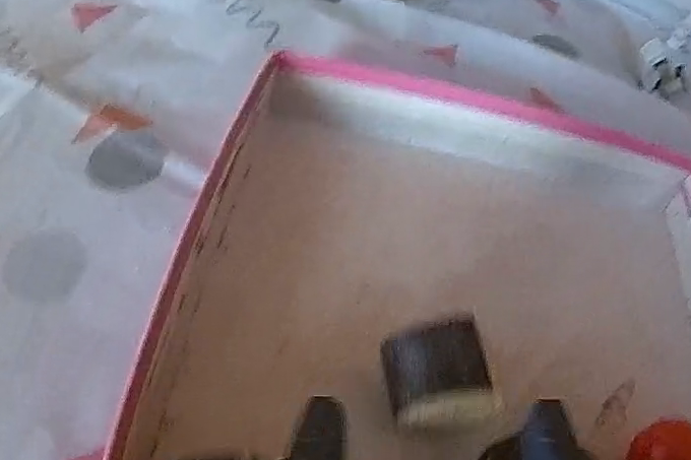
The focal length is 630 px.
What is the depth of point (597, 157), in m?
0.26
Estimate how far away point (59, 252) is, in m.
0.18
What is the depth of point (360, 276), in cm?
20.5
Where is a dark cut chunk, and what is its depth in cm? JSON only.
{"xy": [440, 368], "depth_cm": 15.8}
